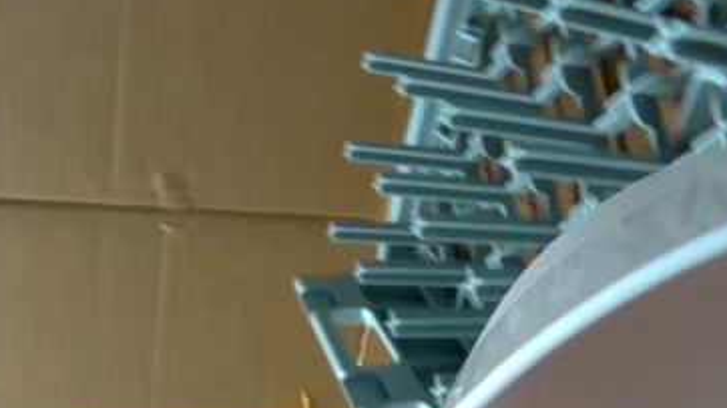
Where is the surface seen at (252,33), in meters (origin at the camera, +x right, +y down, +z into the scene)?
(-0.078, -0.119, 0.472)

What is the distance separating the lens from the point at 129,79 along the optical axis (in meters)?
0.46

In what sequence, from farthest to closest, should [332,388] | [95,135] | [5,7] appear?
[332,388] > [95,135] > [5,7]

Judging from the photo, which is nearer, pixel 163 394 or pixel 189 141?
pixel 189 141

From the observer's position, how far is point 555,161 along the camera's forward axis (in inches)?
9.33

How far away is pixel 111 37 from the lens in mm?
443

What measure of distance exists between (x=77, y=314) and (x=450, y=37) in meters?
0.34

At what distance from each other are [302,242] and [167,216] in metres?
0.11

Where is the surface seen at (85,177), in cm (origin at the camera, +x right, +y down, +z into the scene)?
(-19.5, -1.8, 46.9)

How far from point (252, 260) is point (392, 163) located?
0.19 metres

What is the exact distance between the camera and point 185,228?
50.6 cm

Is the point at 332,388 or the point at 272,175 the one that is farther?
the point at 332,388

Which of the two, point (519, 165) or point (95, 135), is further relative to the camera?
point (95, 135)

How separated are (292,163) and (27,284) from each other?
212 mm

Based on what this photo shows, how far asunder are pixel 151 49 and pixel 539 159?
1.028 ft

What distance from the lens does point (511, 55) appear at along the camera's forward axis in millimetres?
365

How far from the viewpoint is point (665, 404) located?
0.403ft

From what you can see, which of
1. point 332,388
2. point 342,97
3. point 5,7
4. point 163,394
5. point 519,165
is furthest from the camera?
point 332,388

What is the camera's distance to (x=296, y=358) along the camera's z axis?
58.4 centimetres

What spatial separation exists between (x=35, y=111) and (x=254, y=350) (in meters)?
0.26

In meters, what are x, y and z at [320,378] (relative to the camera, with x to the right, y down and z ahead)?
(-0.040, 0.163, 0.600)

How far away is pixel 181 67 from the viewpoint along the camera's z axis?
18.30 inches

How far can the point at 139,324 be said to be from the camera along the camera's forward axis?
1.712ft
